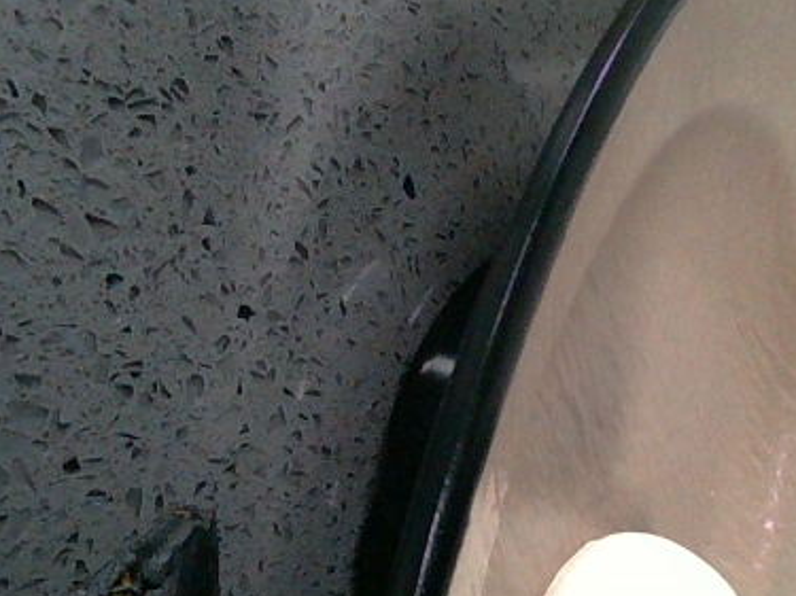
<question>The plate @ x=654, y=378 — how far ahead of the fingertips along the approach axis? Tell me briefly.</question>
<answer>Roughly 8.9 cm.</answer>
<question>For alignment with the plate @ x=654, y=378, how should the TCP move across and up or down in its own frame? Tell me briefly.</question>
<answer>Move 3.3 cm to the right and 3.4 cm down.</answer>
